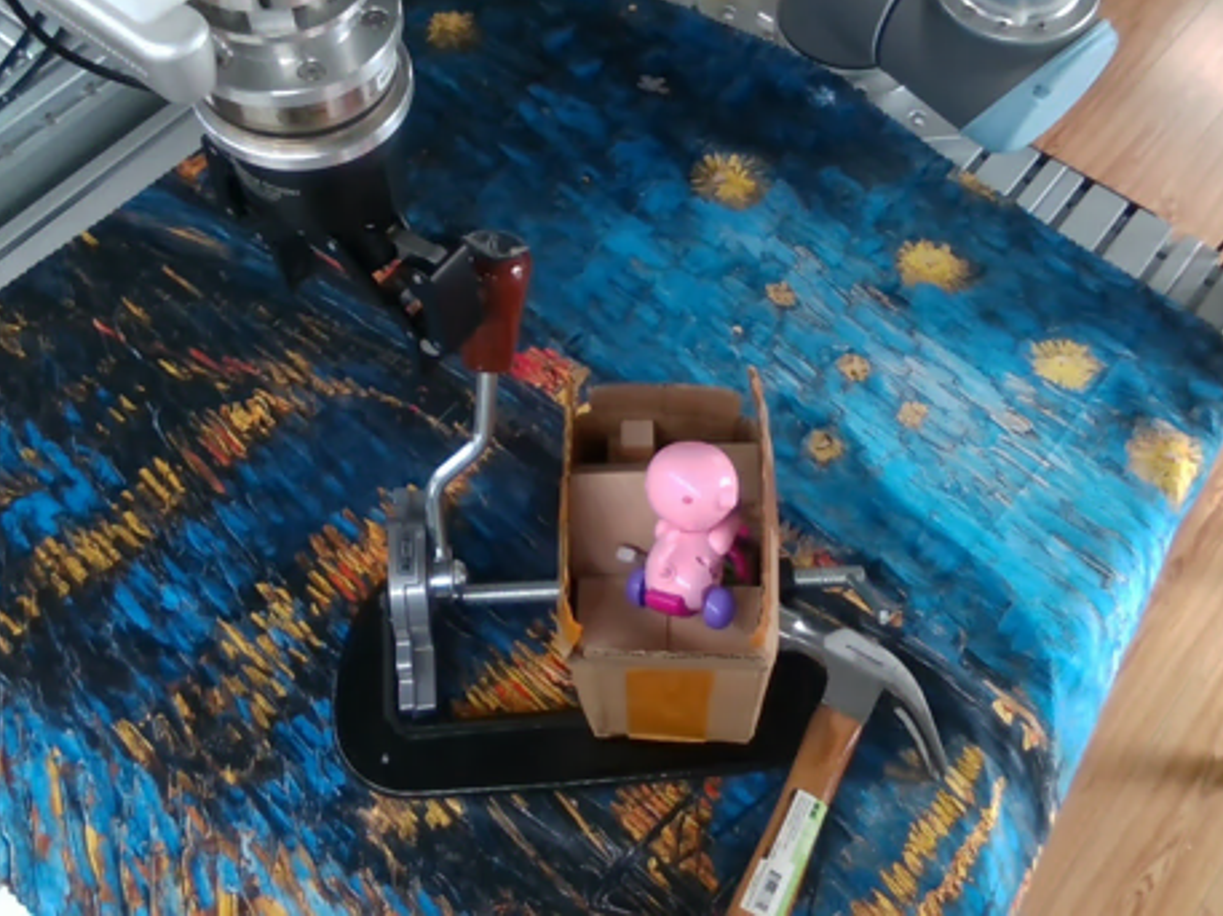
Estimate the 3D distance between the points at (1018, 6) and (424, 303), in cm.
49.1
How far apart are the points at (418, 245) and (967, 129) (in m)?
0.52
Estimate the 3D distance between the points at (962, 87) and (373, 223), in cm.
52.0
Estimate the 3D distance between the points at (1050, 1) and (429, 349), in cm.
49.0
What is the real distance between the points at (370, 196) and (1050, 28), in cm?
52.6
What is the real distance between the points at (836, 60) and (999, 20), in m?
0.18
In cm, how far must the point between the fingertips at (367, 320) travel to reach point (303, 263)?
4.6
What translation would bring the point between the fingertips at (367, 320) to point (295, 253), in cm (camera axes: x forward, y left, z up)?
-0.8, 3.6, 3.4
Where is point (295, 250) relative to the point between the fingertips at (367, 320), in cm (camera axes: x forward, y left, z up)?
-0.9, 3.6, 3.5
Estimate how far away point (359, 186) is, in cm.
51.9
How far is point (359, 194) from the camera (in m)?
0.52
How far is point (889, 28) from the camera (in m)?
0.91
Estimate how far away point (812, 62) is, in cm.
100.2
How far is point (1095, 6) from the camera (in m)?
0.83
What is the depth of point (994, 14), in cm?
82.6
